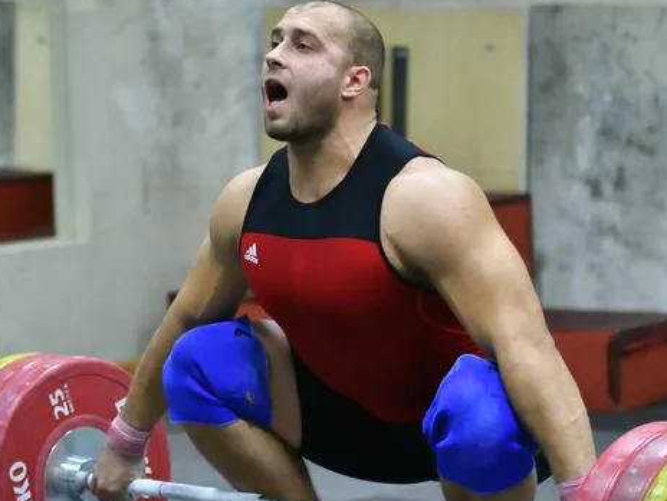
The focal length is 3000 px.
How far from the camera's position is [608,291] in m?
9.86

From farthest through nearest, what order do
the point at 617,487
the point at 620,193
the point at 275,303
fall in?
the point at 620,193 → the point at 275,303 → the point at 617,487

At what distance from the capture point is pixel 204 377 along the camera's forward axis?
16.1ft

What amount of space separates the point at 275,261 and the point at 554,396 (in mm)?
661

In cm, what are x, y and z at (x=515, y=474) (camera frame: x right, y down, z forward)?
(27, 33, 445)

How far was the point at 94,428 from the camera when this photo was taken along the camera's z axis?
226 inches

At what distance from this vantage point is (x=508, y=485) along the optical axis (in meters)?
4.47

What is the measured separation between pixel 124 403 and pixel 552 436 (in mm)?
1441

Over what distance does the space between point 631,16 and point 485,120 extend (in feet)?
2.20

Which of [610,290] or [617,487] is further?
[610,290]

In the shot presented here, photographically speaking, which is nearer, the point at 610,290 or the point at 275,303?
the point at 275,303

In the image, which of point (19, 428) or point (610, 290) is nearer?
point (19, 428)

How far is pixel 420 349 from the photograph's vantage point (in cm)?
482

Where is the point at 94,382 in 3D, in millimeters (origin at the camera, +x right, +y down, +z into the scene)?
(-460, 253, 5749)

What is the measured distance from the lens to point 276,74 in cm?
478

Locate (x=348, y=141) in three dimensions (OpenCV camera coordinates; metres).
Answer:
(0.02, -0.17, 4.81)

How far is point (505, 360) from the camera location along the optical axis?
439 centimetres

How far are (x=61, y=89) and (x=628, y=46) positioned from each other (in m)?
1.87

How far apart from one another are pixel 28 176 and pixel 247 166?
0.91 m

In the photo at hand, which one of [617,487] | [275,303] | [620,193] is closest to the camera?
[617,487]

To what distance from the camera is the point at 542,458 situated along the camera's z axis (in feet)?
15.8

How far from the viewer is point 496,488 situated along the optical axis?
4.47m

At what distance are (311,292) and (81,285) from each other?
522 centimetres
